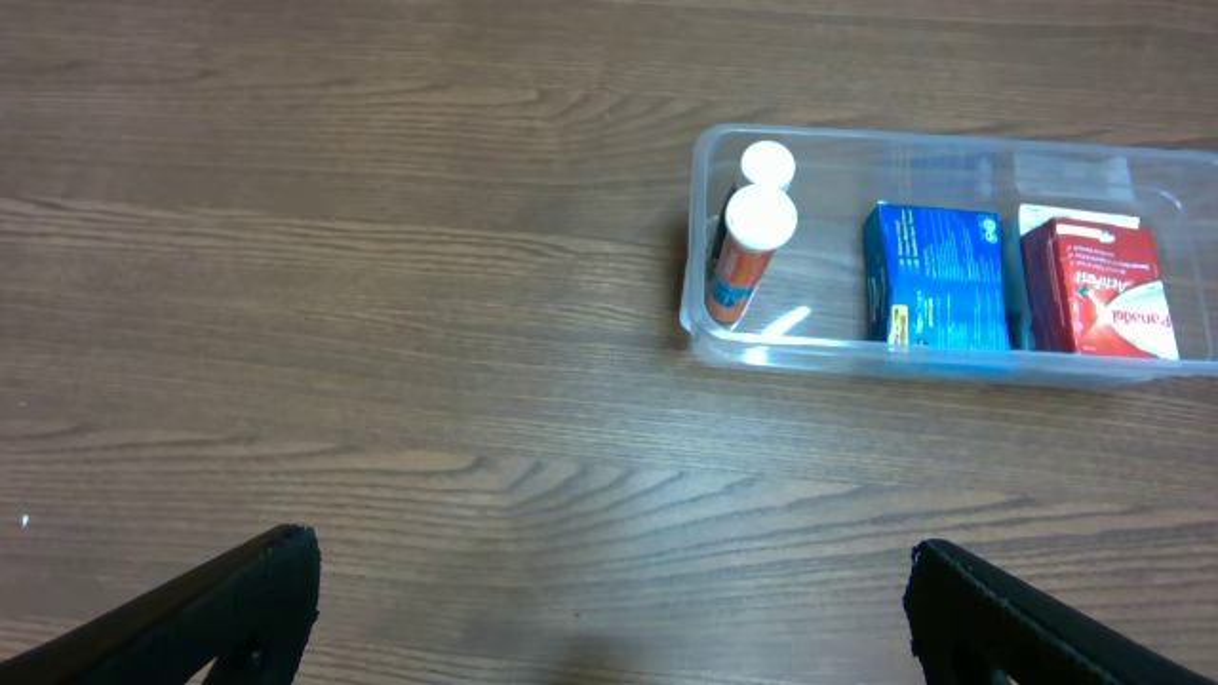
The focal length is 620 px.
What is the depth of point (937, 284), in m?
0.397
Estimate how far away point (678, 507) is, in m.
0.398
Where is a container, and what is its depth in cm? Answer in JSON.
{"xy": [982, 174], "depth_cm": 38.0}
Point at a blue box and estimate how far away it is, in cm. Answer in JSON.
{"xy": [933, 248], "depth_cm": 40.6}
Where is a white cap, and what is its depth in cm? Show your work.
Location: (764, 217)
Edge pixels: (736, 192), (785, 242)
Size in pixels = √((785 - 736)² + (242 - 192)²) = 70 px
True size ≈ 3.4 cm
Distance from the camera = focal length × true size / size in pixels = 620 × 3.4 / 70 = 30.1 cm
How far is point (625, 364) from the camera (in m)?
0.422
